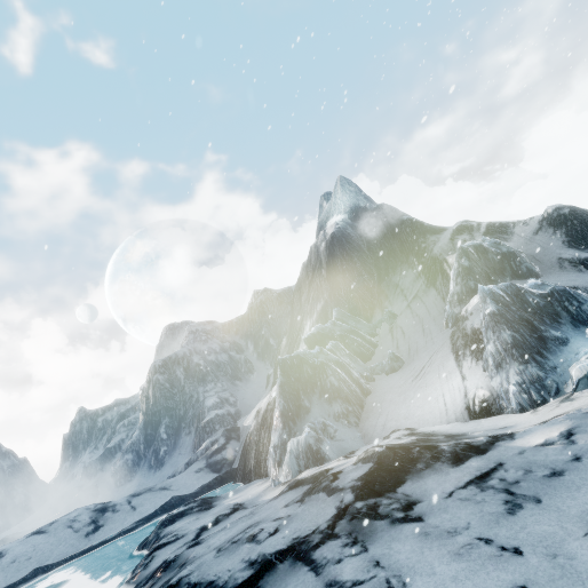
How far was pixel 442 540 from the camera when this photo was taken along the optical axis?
282 inches

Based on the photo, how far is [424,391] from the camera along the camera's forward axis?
21.5 metres

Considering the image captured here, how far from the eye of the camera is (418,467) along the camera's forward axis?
11087 millimetres

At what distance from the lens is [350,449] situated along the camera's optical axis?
19.8 meters

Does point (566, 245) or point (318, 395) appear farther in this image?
point (566, 245)

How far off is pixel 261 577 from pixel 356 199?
2070 inches

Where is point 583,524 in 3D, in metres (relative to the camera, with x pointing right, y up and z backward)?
(4.81, -3.85, -6.16)

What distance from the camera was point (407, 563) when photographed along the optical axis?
6.80 metres

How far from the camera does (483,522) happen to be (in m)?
7.32

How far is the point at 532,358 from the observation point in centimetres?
1676

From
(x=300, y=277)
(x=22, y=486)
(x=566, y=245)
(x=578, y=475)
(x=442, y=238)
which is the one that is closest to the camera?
(x=578, y=475)

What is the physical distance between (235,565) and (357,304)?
33156 millimetres

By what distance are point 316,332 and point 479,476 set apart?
2597 centimetres

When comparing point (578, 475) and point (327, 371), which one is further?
point (327, 371)

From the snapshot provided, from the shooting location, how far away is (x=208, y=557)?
415 inches

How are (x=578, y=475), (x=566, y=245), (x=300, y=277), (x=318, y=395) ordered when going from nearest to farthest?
(x=578, y=475), (x=318, y=395), (x=566, y=245), (x=300, y=277)

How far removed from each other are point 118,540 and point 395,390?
2302cm

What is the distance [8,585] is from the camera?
74.9 ft

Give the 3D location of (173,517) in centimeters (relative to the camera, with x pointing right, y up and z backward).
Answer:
(-712, -1319, -2069)

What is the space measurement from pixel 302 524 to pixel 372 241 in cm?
4091

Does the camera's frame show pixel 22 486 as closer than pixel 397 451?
No

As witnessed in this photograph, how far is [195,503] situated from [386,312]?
76.9 ft

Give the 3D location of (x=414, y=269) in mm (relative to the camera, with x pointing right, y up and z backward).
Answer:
(12711, 2475, -39599)
